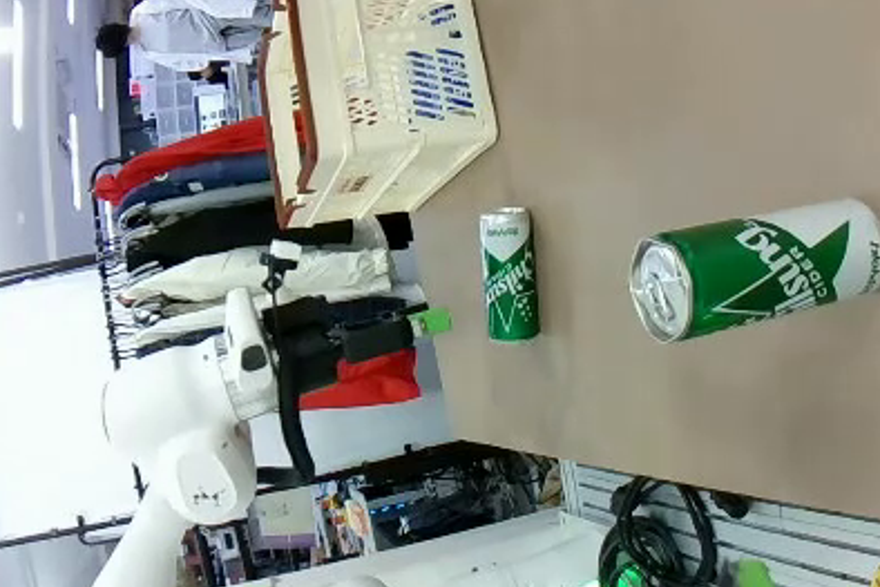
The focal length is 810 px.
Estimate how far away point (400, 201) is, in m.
1.098
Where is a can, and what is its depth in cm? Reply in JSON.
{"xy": [735, 273], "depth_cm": 35.2}
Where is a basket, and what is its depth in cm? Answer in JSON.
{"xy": [378, 108], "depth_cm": 80.1}
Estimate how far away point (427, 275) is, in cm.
119.2
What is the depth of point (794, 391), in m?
0.491
